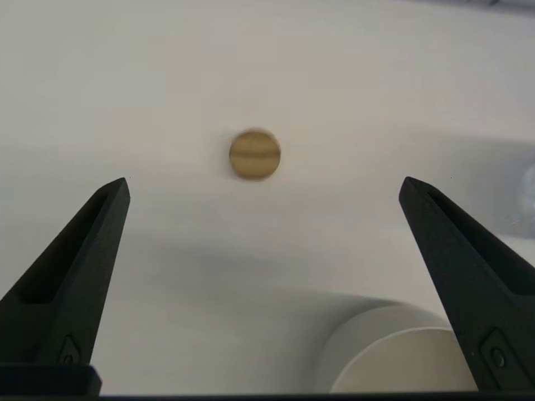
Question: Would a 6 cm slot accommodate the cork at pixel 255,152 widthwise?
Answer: yes

